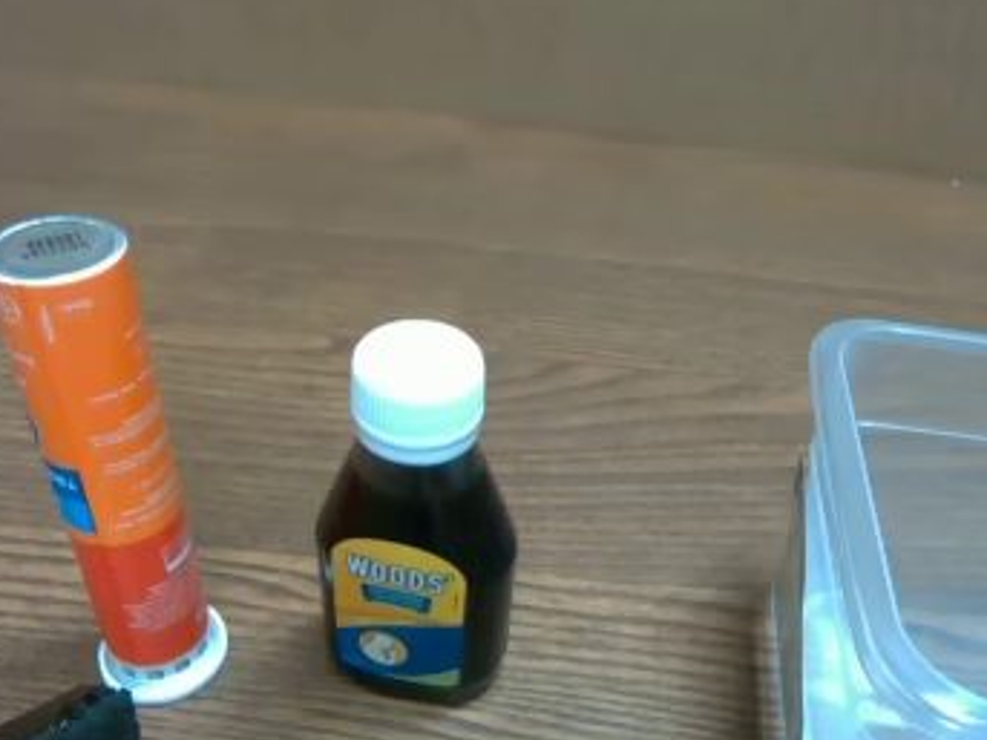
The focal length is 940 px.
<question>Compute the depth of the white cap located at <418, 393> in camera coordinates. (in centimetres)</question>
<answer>About 20.2 cm.</answer>
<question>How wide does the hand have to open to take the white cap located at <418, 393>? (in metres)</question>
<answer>Roughly 0.028 m.</answer>
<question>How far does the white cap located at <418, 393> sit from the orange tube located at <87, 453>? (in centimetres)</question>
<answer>Straight line: 7.1 cm.</answer>
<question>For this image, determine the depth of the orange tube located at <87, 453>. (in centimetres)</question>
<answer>The depth is 19.8 cm.</answer>
